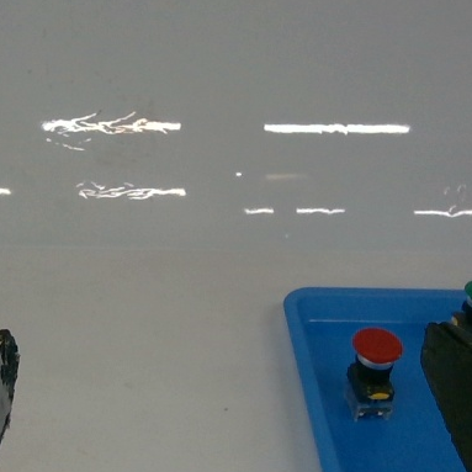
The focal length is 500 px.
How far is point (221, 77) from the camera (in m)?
0.659
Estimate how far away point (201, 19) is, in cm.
64.6
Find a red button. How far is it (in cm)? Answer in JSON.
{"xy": [380, 345], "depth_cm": 39.7}
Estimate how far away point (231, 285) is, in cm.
61.2
